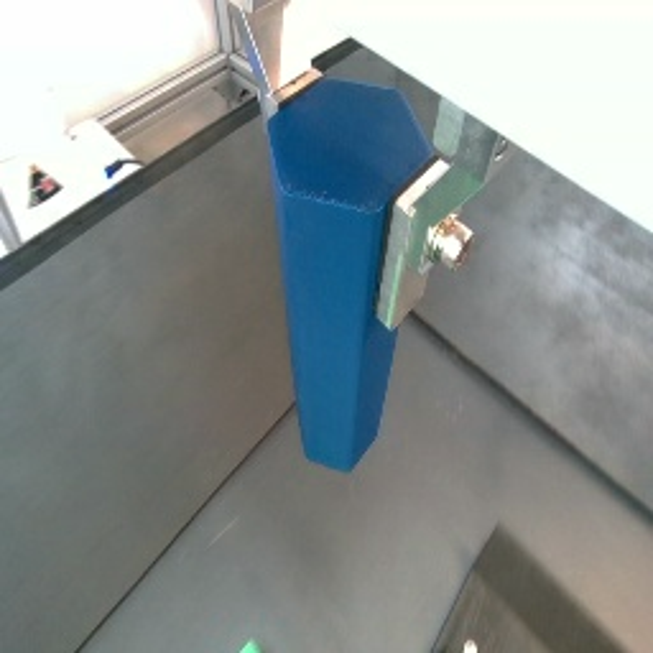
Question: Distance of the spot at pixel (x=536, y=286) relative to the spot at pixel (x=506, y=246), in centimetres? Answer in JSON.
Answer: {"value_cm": 4.6}

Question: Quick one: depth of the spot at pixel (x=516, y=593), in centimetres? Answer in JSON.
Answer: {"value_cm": 33.1}

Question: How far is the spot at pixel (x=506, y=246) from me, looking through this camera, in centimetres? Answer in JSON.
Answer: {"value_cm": 43.5}

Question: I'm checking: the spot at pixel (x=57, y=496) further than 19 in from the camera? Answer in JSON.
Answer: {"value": false}

